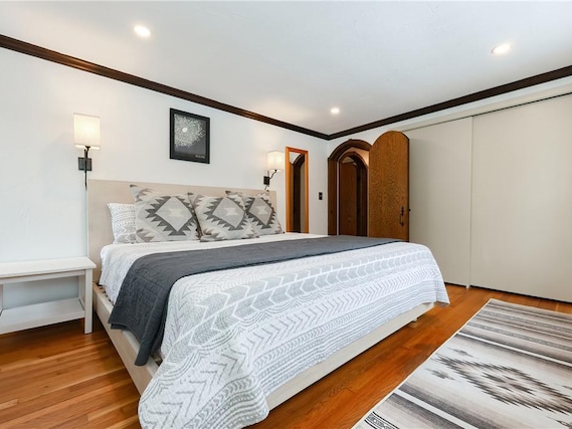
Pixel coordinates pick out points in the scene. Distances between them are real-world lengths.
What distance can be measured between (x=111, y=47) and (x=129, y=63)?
246 mm

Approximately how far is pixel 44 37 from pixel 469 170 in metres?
4.39

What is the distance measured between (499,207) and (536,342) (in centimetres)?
171

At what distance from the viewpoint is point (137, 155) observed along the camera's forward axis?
2.88 meters

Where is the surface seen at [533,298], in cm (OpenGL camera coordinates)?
(269, -92, -284)

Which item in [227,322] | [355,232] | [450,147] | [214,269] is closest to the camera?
[227,322]

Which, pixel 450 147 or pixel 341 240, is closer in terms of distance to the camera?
pixel 341 240

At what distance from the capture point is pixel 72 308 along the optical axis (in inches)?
84.9

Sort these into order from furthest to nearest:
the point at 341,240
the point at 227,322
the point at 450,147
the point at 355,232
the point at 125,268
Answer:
1. the point at 355,232
2. the point at 450,147
3. the point at 341,240
4. the point at 125,268
5. the point at 227,322

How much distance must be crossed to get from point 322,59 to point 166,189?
2058 mm

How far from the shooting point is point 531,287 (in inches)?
113

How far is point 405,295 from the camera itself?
190 centimetres

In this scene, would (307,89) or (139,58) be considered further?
(307,89)

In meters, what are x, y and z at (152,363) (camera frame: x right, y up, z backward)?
(-0.58, -0.65, -1.21)

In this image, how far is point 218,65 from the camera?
8.49 feet

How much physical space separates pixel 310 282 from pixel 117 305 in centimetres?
111

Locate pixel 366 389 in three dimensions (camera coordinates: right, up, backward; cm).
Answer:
(42, -91, -140)

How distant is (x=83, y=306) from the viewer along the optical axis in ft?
7.17

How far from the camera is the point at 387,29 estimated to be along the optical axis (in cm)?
203

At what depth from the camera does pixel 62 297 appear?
244cm

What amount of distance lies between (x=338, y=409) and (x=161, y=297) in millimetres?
957

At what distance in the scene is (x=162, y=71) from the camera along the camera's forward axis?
271 cm

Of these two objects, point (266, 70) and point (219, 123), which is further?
point (219, 123)
